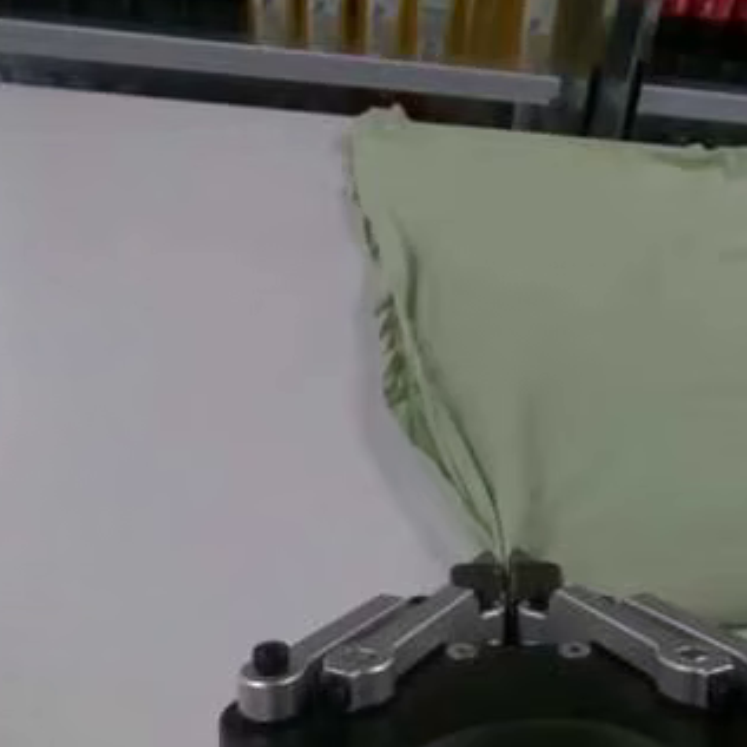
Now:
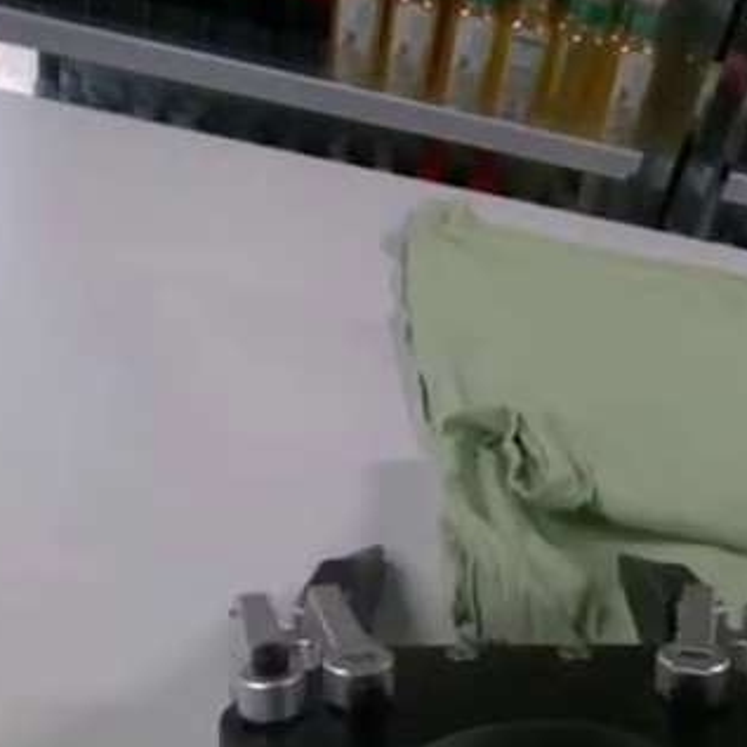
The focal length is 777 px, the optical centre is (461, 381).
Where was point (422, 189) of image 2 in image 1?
[343, 125]
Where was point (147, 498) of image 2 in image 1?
[133, 372]
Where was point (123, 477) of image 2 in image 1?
[111, 360]
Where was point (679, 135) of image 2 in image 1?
[592, 56]
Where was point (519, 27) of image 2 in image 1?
out of view
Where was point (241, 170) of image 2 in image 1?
[176, 126]
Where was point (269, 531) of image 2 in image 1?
[233, 385]
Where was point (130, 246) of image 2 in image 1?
[88, 196]
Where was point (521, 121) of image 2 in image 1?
[442, 61]
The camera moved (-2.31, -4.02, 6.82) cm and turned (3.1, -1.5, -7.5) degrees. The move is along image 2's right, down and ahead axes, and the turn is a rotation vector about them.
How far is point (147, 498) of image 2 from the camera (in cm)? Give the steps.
Same point in image 1: (133, 372)
Lens distortion: small
Corrected for the turn = (133, 372) rotated by (-3.1, 1.5, 7.5) degrees = (158, 373)
Parallax in y = 373 − 498 = -125 px
Pixels from centre = 373 − 381 = -8 px
Depth = (focal length × move down − pixels from centre × move ahead) / parallax = (777 × (-4.02) − (-8) × 6.82) / (-125) = (-3123.54 − (-54.56)) / (-125) = -3068.98 / (-125) = 24.6 cm
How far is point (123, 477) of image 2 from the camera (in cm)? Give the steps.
Same point in image 1: (111, 360)
Lens distortion: small
Corrected for the turn = (111, 360) rotated by (-3.1, 1.5, 7.5) degrees = (139, 358)
Parallax in y = 358 − 477 = -119 px
Pixels from centre = 358 − 381 = -23 px
Depth = (focal length × move down − pixels from centre × move ahead) / parallax = (777 × (-4.02) − (-23) × 6.82) / (-119) = (-3123.54 − (-156.86)) / (-119) = -2966.68 / (-119) = 24.9 cm
